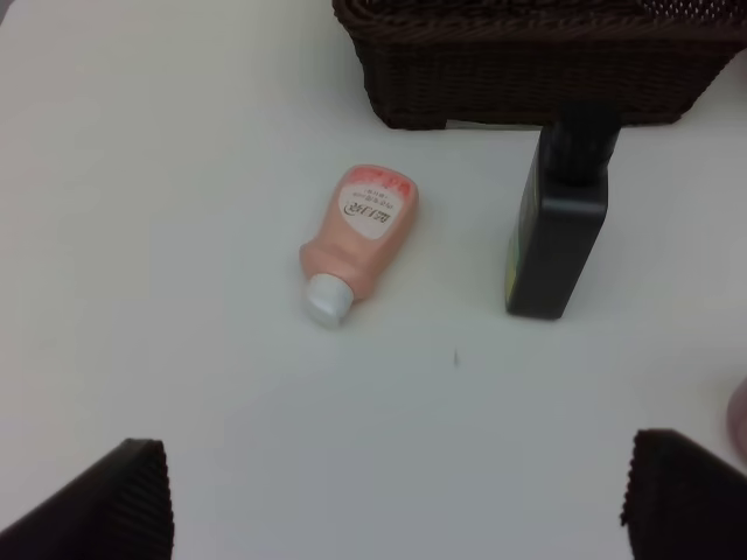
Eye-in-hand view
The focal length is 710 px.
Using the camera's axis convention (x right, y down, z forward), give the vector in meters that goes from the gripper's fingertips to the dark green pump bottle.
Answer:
[0.088, -0.057, 0.234]
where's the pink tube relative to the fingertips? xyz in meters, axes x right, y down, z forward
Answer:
[-0.016, -0.058, 0.303]
